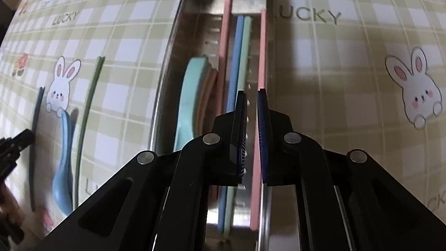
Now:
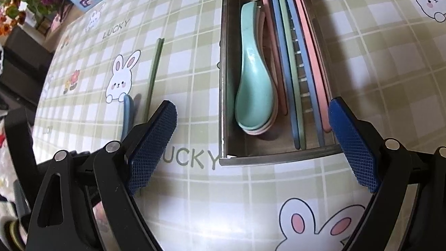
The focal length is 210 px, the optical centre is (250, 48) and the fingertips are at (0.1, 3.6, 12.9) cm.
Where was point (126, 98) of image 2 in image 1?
[64, 115]
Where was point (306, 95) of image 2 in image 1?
[241, 188]
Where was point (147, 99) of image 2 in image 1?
[81, 128]
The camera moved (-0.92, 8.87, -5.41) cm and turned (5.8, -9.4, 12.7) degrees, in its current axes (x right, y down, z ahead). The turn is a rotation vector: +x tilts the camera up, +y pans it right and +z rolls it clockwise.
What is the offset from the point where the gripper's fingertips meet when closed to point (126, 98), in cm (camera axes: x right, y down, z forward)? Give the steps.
Same point in image 1: (64, 115)
Lens distortion: too large to triangulate
Depth ≈ 25.7 cm
Right of the camera ≈ -17.7 cm
Down from the camera ≈ 7.2 cm
From the fingertips = (right, down, depth) - fingertips = (-17.7, 7.2, 25.7) - (0.1, 3.6, 12.9) = (-17.8, 3.6, 12.8) cm
Is that point where the fingertips would close? no
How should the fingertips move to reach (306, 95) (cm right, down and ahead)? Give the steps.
Same point in image 1: (241, 188)
Lens distortion: too large to triangulate
Depth ≈ 19.2 cm
Right of the camera ≈ 5.4 cm
Down from the camera ≈ 4.5 cm
From the fingertips = (right, down, depth) - fingertips = (5.4, 4.5, 19.2) - (0.1, 3.6, 12.9) = (5.3, 0.9, 6.3) cm
Is that point where the fingertips would close? no
